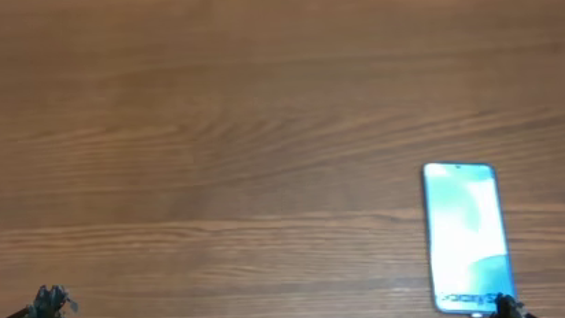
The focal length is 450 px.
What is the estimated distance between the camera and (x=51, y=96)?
0.553 m

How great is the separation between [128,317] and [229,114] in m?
0.248

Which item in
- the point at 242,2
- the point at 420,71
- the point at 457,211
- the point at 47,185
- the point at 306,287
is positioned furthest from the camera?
the point at 242,2

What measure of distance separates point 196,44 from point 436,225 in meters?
0.372

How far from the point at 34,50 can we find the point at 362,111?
0.437 metres

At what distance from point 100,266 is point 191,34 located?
0.318 m

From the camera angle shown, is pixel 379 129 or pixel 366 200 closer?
pixel 366 200

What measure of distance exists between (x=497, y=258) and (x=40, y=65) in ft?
1.930

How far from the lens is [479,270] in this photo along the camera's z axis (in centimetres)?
43.1

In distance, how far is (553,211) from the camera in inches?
18.23

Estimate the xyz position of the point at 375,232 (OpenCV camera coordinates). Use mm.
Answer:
(95, 75, 457)

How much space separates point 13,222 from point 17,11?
1.076 ft

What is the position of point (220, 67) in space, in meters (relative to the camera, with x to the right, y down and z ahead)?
(-0.079, -0.115, 0.567)

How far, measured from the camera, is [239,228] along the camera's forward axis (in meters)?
0.463

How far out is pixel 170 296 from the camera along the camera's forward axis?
0.430 meters

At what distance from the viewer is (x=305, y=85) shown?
0.551 metres

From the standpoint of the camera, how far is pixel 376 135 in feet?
1.684

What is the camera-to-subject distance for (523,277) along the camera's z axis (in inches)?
16.95

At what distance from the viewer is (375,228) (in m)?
0.459

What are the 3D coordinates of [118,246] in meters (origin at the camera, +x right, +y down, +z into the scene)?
(-0.169, 0.090, 0.456)

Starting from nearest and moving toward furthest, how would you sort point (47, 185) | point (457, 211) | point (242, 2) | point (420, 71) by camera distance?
point (457, 211) < point (47, 185) < point (420, 71) < point (242, 2)

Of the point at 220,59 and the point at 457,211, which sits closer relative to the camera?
the point at 457,211

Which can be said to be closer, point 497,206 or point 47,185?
point 497,206
